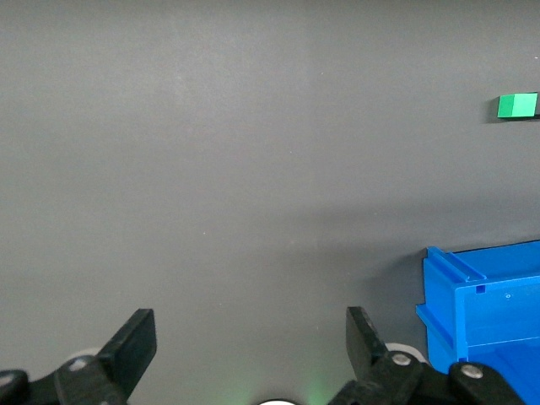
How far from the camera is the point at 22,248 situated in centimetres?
59.7

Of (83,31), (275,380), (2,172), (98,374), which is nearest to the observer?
(98,374)

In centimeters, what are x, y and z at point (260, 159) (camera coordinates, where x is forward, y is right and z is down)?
(56.1, -2.1, -7.9)

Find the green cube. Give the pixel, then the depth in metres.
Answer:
(515, 105), 0.520 metres

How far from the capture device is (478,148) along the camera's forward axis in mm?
557

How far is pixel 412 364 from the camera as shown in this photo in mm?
103

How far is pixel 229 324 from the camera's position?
630 mm

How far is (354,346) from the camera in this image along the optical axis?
0.444 ft

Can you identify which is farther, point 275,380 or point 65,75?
point 275,380

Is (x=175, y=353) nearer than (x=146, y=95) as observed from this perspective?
No

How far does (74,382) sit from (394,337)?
650mm

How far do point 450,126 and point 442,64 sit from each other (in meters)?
0.10

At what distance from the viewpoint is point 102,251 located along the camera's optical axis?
598 millimetres

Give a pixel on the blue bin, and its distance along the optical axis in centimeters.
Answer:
(489, 305), 61.9 centimeters

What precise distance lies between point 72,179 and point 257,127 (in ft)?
1.10

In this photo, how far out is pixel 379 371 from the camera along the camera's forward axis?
0.331 ft

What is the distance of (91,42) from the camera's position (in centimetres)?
52.0

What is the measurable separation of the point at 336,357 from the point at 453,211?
0.36 metres

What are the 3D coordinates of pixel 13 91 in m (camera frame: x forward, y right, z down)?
(0.538, -0.429, -0.190)
